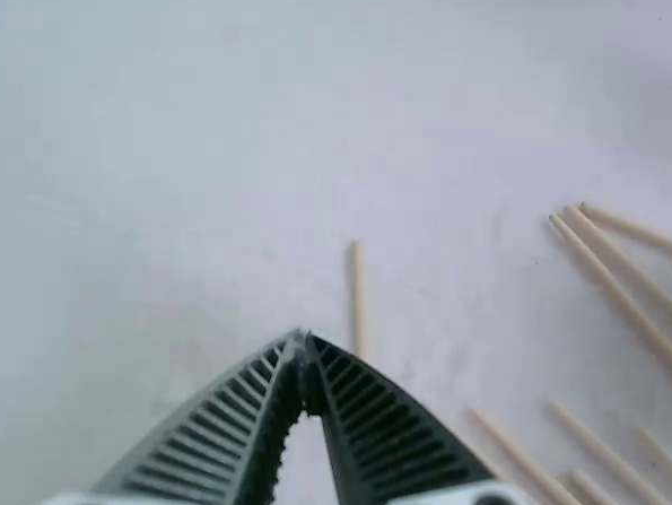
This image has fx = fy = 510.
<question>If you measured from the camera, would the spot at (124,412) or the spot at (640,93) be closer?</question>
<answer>spot at (124,412)</answer>
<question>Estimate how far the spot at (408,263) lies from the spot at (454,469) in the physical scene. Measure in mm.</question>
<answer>126</answer>
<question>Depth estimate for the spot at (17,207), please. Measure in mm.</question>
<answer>219</answer>
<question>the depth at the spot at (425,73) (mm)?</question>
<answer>244</answer>
